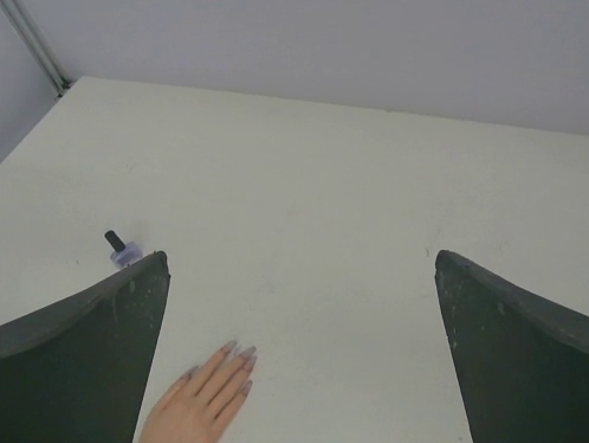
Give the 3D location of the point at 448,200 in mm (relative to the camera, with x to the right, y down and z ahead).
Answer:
(237, -32, 703)

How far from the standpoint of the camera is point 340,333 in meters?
0.598

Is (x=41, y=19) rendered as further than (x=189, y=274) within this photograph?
Yes

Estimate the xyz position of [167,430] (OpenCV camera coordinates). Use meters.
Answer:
(-0.142, 0.233, 0.523)

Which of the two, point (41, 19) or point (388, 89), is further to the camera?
point (41, 19)

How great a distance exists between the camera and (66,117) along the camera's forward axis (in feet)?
3.144

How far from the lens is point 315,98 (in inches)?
34.43

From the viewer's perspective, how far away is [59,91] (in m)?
1.062

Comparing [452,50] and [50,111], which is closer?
[452,50]

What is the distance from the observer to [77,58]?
100.4 cm

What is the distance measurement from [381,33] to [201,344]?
539mm

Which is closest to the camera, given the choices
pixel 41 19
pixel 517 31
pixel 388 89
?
pixel 517 31

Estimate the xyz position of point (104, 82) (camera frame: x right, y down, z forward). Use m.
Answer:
(-0.421, -0.309, 1.019)

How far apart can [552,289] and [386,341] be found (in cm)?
23.1

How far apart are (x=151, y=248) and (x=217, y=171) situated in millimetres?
176

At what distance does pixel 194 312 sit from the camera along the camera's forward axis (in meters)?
0.645

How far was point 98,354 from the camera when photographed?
0.102m

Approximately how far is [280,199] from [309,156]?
0.339 ft

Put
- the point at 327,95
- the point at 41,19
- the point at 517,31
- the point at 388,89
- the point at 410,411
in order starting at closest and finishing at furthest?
the point at 410,411 < the point at 517,31 < the point at 388,89 < the point at 327,95 < the point at 41,19

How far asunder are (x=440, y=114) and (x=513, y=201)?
0.213m

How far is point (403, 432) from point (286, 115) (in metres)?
0.577

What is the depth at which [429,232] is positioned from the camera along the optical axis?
67.2cm

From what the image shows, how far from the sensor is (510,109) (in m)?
0.752
